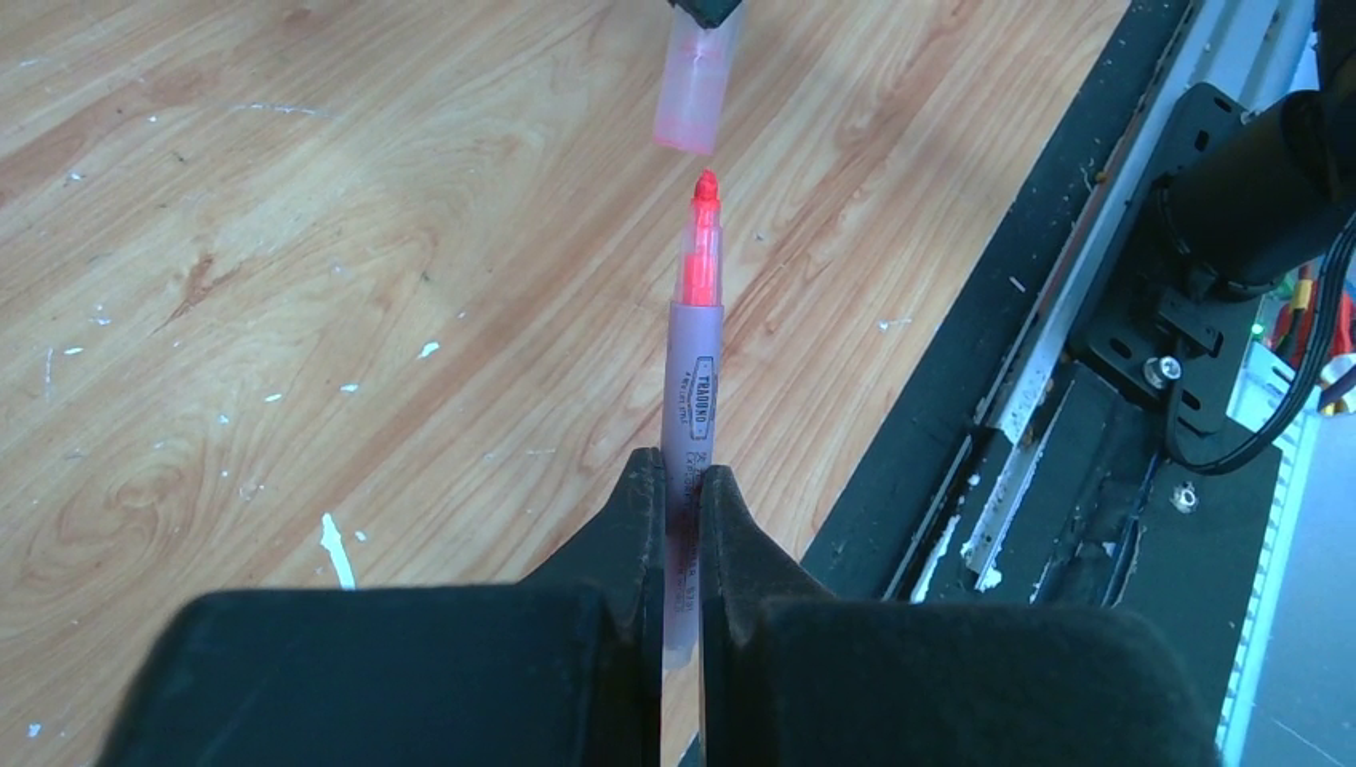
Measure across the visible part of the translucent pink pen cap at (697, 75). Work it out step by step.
Real size ≈ 1.2 cm
Edge pixels: (664, 68), (726, 81)
Size in the image = √((726 − 664)² + (81 − 68)²) = 63 px
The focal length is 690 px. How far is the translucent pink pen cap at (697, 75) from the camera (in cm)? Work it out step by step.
Depth = focal length × real size / size in the image = 690 × 1.2 / 63 = 13.1 cm
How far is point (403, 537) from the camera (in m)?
0.200
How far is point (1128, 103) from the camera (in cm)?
37.0
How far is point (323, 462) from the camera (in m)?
0.201
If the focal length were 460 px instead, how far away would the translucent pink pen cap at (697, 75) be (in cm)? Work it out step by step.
Depth = focal length × real size / size in the image = 460 × 1.2 / 63 = 8.8 cm
